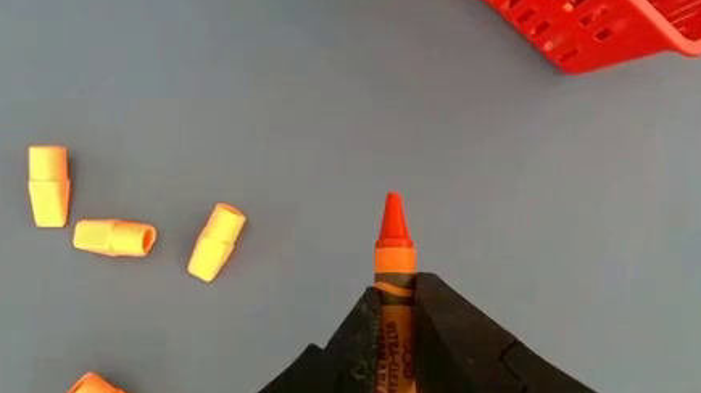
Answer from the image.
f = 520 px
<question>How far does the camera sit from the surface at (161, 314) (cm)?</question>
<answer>The camera is 16.0cm from the surface at (161, 314).</answer>
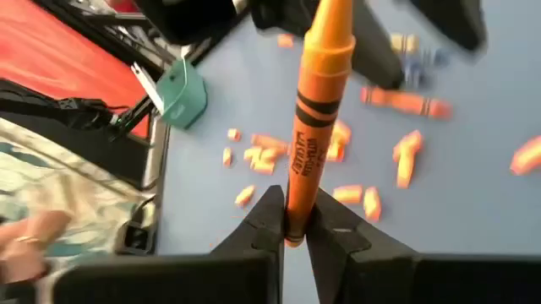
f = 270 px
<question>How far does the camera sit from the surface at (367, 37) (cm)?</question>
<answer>The camera is 9.3cm from the surface at (367, 37).</answer>
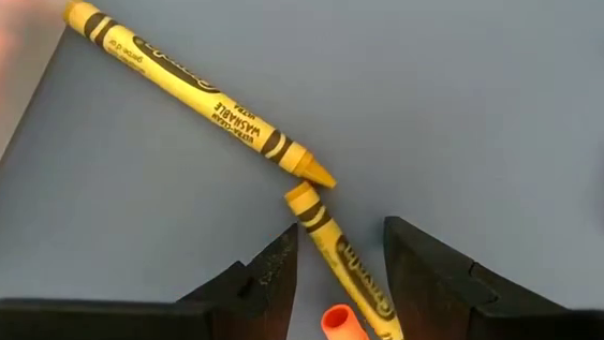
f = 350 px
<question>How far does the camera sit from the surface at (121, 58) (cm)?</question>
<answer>The camera is 9.8cm from the surface at (121, 58).</answer>
